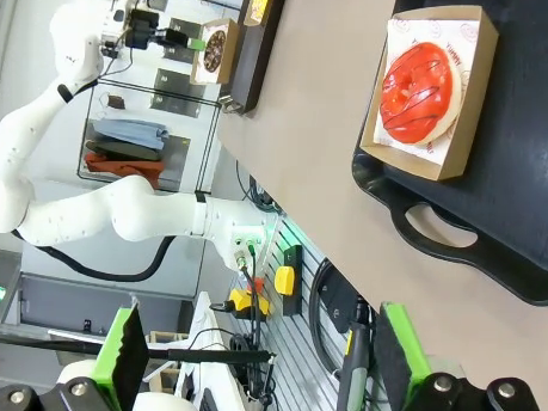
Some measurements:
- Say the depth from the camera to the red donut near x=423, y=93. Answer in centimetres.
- Approximately 34.0 cm.
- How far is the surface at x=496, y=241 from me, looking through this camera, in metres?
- Approximately 0.294 m.
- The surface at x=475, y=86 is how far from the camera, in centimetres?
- Approximately 30.7 cm.
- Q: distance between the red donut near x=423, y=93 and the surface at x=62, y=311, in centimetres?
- Approximately 521.5 cm.
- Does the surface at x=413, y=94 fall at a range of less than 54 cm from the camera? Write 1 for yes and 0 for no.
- 1
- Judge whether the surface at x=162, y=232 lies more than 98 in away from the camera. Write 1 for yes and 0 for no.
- 0
